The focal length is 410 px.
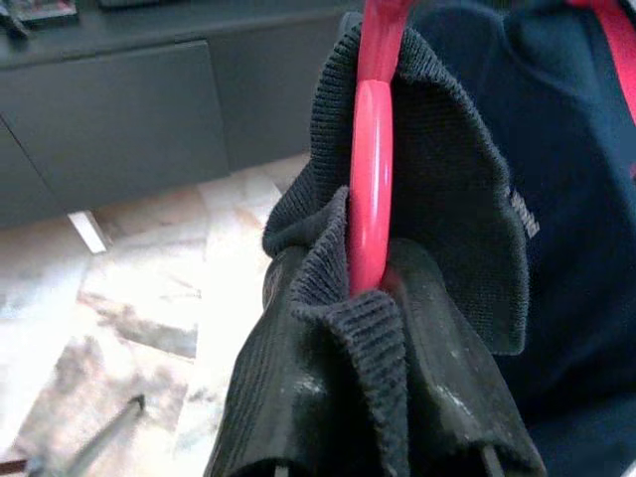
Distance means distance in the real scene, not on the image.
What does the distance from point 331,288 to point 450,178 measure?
0.043 meters

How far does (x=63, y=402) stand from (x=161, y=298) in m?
0.283

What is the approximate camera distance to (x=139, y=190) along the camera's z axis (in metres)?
0.887

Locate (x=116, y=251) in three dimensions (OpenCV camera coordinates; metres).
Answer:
(-0.547, 0.033, 1.068)

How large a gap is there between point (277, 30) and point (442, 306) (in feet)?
2.739

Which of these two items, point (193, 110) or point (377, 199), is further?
point (193, 110)

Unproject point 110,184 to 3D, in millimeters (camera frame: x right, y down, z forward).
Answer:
(-451, -118, 854)

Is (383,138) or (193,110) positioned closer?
(383,138)

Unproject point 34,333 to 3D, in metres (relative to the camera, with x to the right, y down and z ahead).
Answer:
(-0.655, 0.214, 0.910)

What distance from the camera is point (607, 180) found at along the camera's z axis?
0.687ft

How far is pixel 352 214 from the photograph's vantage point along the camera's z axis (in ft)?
0.248

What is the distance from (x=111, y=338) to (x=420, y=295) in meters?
0.994

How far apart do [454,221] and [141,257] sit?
1083 millimetres

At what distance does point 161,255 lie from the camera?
3.474 ft

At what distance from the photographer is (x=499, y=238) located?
0.096 metres

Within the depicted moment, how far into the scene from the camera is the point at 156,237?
3.621 feet

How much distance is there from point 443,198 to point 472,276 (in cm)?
2.4

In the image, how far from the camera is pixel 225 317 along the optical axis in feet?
3.078

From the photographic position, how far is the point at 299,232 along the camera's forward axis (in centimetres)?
9.1

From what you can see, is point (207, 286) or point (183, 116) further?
point (207, 286)

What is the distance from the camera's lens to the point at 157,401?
810 mm

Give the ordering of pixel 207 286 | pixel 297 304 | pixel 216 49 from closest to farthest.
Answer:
1. pixel 297 304
2. pixel 216 49
3. pixel 207 286

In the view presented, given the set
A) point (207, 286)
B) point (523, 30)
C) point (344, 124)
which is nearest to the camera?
point (344, 124)
